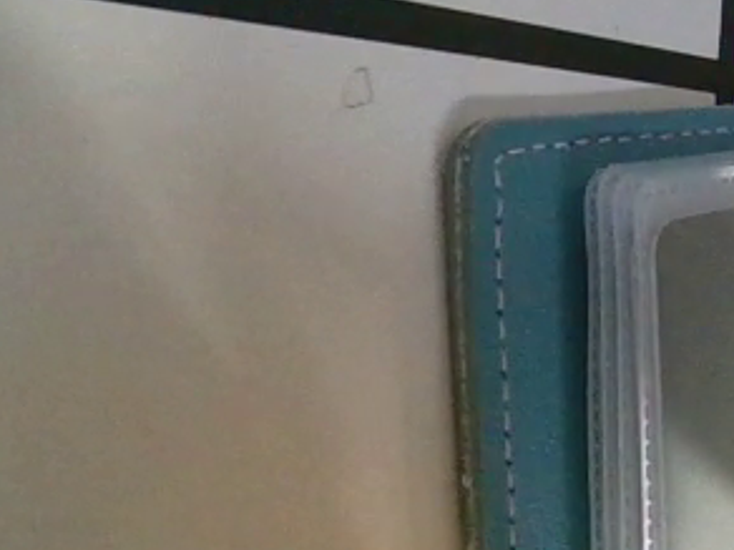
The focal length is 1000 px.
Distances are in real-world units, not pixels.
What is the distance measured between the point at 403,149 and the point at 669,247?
30 millimetres

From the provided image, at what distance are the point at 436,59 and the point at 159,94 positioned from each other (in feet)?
0.086

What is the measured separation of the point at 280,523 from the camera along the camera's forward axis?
0.087 metres

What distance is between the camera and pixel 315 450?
0.088 meters

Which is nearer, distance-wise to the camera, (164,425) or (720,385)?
(164,425)

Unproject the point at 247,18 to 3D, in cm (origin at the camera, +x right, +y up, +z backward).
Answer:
(-0.9, 2.0, -8.1)

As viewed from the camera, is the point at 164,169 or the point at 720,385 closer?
the point at 164,169

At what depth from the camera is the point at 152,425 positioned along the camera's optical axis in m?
0.080

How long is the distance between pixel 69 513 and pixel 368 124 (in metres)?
0.039

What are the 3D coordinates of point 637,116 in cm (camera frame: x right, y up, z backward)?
(2.9, 1.7, -10.2)

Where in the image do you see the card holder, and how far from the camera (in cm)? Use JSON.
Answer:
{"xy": [521, 317], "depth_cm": 9.2}

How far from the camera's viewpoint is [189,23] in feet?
0.256

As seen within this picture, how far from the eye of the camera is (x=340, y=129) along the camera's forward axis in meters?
0.086

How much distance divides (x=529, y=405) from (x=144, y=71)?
45 mm

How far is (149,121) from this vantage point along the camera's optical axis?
0.253ft

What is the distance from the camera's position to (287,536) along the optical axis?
3.46 inches

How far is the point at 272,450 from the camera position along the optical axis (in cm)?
8.6
